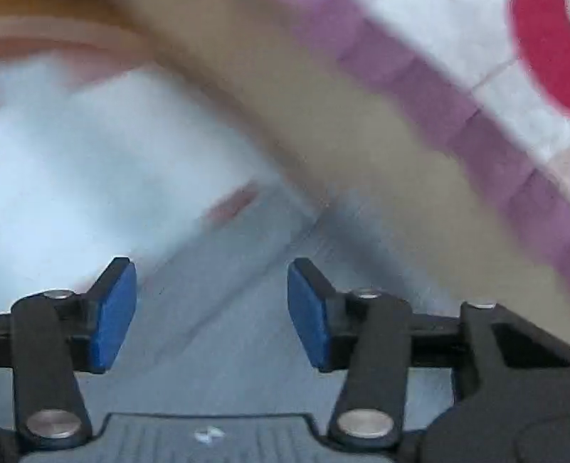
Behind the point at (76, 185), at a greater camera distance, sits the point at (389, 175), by 3.7 in.
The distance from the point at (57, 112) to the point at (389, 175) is 9.5 in.
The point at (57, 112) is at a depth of 12.9 in.
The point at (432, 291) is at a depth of 15.4 in.
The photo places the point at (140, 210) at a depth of 12.4 in.
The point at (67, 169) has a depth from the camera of 11.9 in.
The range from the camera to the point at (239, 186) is 14.6 in.
